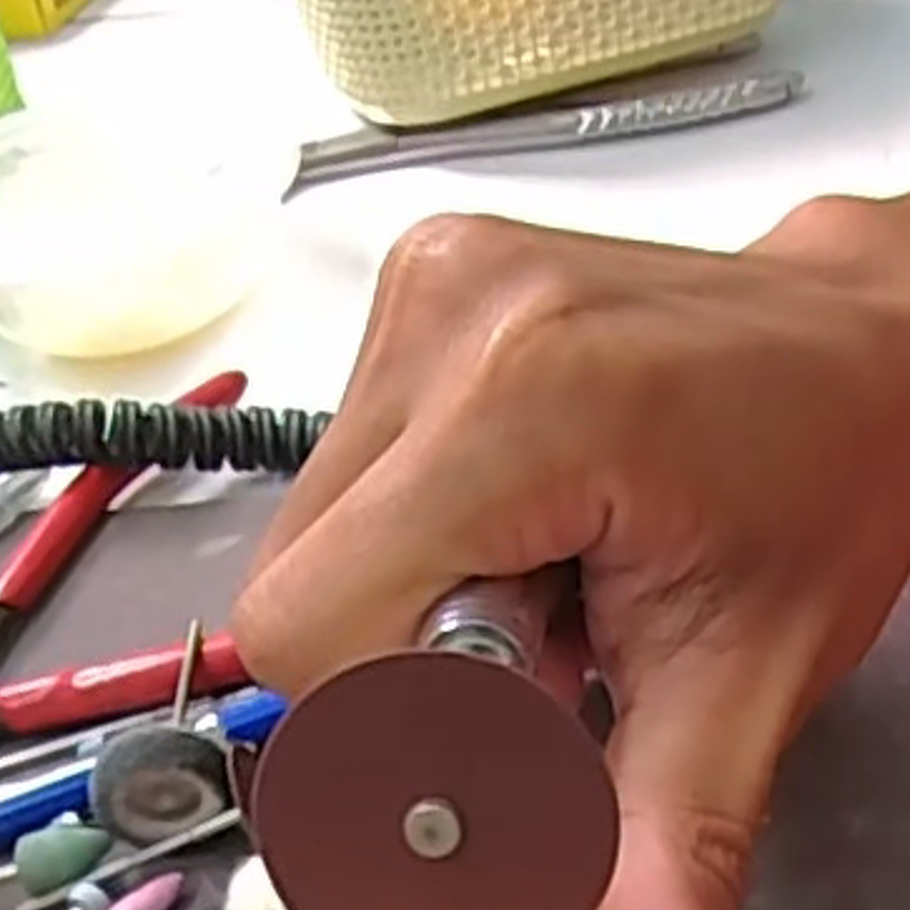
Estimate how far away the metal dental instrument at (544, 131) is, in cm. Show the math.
Edge pixels: (296, 167), (802, 85)
True size ≈ 16.4 cm
Size in pixels = √((802 - 296)² + (167 - 85)²) = 513 px
Focal length ≈ 1430 px
Distance = focal length · true size / size in pixels = 1430 · 16.4 / 513 = 45.7 cm
